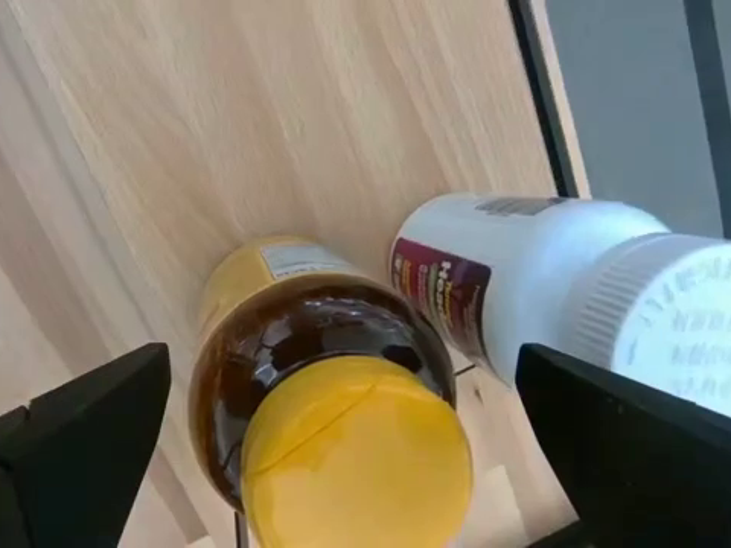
Q1. What vertical jog, in the gripper frame, puts the fingertips in line with the white bottle seen at (550, 305) in centimeters?
A1. up: 0.2 cm

Q2. From the jaws, how far left or right is the white bottle seen at (550, 305) in centimeters?
A2. right: 5.6 cm

Q3. Estimate the distance between the camera and the white bottle seen at (550, 305). I need it in centimeters.
A3. 13.1 cm

